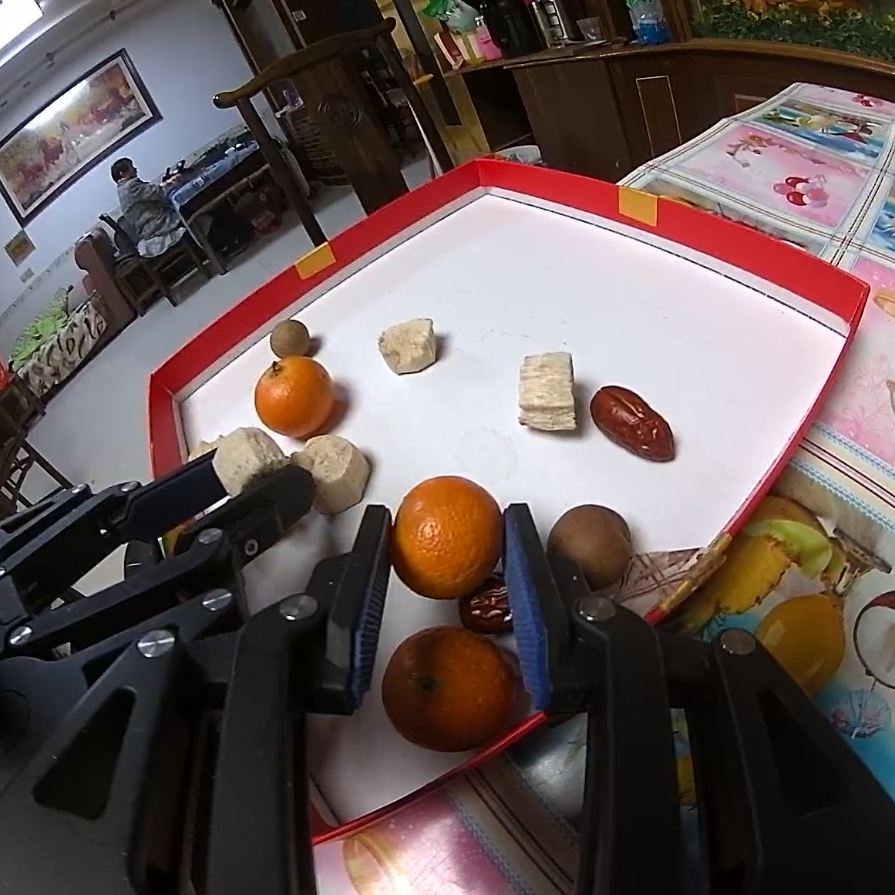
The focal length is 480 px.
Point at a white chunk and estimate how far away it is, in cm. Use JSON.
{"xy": [406, 347], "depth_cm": 19.7}
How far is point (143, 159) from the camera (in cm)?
354.3
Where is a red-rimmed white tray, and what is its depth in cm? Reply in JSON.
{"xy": [731, 329], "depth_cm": 16.2}
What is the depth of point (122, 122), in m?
3.270
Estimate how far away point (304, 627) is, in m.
0.071
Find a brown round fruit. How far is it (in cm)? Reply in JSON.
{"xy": [449, 684], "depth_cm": 9.0}
